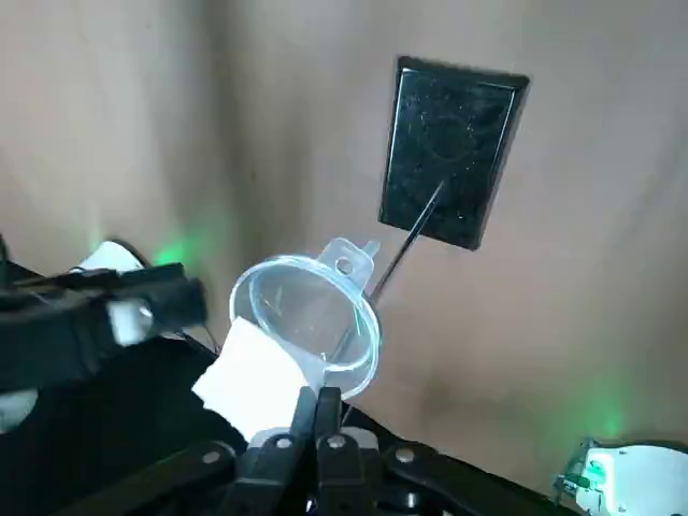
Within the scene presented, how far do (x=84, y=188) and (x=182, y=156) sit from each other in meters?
0.323

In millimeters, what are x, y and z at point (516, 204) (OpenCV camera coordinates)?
(198, -64, 479)

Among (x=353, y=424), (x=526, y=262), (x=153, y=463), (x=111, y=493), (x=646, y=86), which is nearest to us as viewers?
(x=111, y=493)

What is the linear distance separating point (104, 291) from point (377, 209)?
36.6 centimetres

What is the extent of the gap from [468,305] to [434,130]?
0.258 meters

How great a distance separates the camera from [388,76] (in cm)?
46.2

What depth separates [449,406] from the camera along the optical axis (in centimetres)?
72.6

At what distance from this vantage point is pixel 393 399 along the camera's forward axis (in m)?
0.785

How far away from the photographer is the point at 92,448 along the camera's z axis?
0.753 metres

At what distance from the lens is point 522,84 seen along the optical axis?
404mm

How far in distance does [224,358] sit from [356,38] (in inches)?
15.81

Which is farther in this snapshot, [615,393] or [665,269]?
[615,393]

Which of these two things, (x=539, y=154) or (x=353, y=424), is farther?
(x=353, y=424)

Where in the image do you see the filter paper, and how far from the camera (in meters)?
(252, 380), 0.172 meters

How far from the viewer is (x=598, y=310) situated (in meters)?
0.506

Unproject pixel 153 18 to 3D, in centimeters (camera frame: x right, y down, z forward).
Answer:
(-25.8, -32.3, 55.3)

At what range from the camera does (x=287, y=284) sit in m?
0.242

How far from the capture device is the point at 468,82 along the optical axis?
1.361 feet
